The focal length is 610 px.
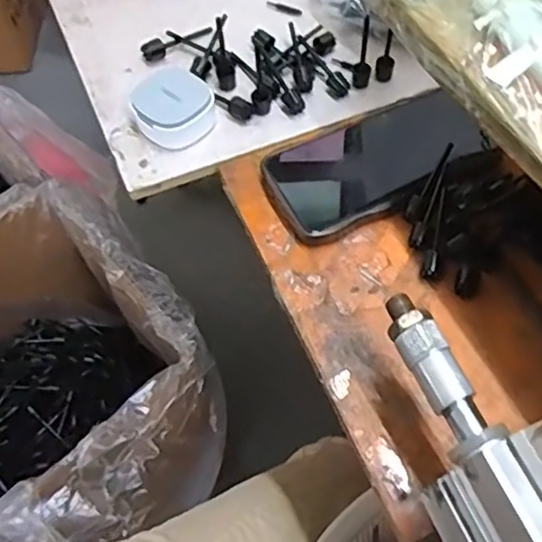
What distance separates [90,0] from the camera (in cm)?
53.5

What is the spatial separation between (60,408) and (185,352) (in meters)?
0.30

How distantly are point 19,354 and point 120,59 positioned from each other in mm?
529

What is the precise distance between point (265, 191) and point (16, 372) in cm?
58.7

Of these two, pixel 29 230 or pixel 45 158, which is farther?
pixel 45 158

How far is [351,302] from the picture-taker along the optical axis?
15.12 inches

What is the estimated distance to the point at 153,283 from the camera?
694 mm

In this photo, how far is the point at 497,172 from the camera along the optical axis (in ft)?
1.36

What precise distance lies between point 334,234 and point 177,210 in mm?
697

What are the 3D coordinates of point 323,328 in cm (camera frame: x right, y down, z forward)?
(3.4, 3.5, 37.7)

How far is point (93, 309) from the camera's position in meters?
0.94

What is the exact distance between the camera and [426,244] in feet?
1.26

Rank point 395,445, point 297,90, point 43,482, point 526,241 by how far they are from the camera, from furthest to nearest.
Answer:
point 43,482 → point 297,90 → point 526,241 → point 395,445

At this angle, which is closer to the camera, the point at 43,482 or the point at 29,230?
the point at 43,482

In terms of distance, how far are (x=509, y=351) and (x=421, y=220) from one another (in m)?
0.10

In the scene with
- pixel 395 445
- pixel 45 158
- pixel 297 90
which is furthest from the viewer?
pixel 45 158

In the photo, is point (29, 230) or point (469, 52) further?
point (29, 230)

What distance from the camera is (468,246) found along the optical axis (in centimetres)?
38.4

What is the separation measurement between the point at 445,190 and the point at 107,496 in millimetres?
439

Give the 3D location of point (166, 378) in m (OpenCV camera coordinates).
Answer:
(-0.103, 0.108, 0.636)

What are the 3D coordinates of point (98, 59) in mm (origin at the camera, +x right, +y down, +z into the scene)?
(-136, -170, 494)

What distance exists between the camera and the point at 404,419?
347 millimetres

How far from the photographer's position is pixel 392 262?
39.3 cm
